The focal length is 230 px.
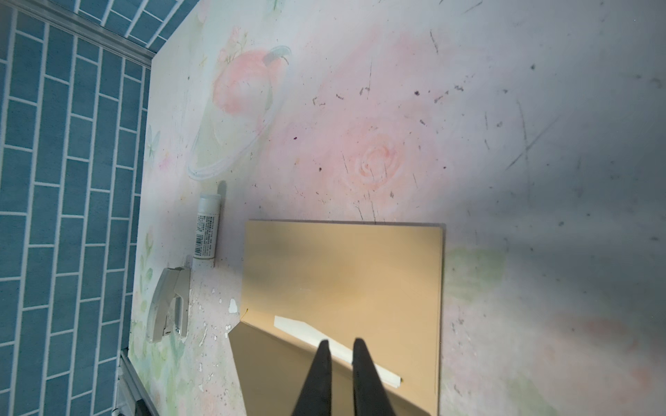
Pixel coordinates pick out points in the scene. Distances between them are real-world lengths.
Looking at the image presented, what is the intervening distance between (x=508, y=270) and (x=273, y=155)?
0.744ft

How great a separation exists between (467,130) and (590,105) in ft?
0.165

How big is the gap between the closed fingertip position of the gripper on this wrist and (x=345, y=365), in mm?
103

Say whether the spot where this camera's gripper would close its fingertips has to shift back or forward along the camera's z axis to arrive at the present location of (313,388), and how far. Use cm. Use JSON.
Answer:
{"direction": "back", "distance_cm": 2.5}

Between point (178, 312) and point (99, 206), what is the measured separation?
433mm

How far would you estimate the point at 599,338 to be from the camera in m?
0.103

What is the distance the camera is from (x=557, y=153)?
11.5cm

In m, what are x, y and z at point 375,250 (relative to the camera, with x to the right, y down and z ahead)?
(0.027, 0.022, 0.172)

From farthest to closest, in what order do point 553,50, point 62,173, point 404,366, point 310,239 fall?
1. point 62,173
2. point 310,239
3. point 404,366
4. point 553,50

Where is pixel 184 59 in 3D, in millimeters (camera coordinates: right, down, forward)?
(-294, -284, 448)

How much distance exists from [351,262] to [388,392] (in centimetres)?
8.5

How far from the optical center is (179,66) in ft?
1.521

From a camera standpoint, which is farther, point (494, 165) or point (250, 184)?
point (250, 184)

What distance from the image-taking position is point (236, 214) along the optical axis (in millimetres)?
297

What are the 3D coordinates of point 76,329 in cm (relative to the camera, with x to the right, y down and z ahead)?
(-62.7, 24.9, 55.9)

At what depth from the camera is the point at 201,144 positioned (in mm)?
377

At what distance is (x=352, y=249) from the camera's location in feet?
0.602

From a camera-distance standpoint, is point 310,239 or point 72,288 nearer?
point 310,239

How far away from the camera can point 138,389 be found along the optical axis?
1.667 feet

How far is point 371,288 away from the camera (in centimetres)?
17.1

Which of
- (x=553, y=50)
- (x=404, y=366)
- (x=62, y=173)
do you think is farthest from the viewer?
(x=62, y=173)

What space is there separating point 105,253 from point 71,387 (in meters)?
0.297

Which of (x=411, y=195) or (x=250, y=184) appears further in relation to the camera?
(x=250, y=184)

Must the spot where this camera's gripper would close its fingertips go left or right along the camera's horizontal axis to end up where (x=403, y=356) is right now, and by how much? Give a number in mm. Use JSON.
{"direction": "right", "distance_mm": 43}

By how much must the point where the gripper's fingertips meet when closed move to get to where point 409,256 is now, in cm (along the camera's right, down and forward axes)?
(4.8, -2.6, 6.2)

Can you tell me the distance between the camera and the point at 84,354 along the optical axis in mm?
572

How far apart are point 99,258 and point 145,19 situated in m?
0.536
